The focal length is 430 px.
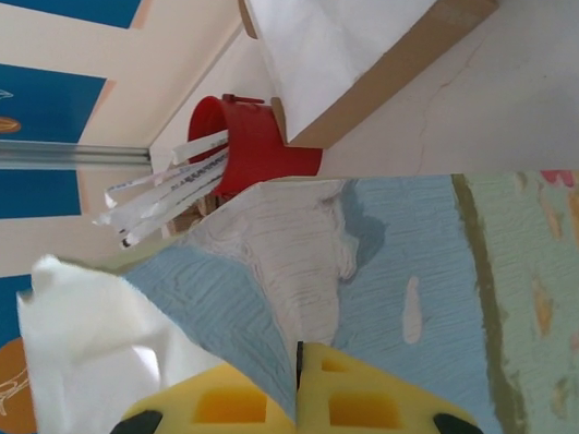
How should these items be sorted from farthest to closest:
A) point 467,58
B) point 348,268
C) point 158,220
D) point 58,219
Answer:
1. point 58,219
2. point 158,220
3. point 467,58
4. point 348,268

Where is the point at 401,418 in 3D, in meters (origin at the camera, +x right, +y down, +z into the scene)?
(0.016, 0.029, 0.062)

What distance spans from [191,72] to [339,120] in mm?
397

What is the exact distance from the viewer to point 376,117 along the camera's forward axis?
1.315 feet

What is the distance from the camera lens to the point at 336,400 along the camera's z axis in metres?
0.07

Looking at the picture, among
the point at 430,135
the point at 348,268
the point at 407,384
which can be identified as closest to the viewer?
the point at 407,384

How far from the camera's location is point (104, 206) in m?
0.90

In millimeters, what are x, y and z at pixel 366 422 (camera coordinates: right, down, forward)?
(13, 34, 72)

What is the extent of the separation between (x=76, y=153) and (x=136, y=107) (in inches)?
7.75

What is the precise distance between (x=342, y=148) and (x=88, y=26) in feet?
1.26

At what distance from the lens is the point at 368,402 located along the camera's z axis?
71 mm

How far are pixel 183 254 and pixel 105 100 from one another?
2.462ft

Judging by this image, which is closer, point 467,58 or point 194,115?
point 467,58

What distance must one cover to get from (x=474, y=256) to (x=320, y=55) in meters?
0.29

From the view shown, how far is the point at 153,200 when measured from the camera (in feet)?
1.25

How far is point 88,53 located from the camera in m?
0.61

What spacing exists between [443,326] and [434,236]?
29mm

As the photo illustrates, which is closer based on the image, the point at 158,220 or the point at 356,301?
the point at 356,301

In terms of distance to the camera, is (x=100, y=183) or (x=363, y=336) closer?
(x=363, y=336)

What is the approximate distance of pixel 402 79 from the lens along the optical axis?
360mm

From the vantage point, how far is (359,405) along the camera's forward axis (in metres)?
0.07

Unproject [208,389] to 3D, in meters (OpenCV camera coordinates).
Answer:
(-0.013, 0.028, 0.070)

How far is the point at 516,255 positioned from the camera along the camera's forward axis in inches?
6.77
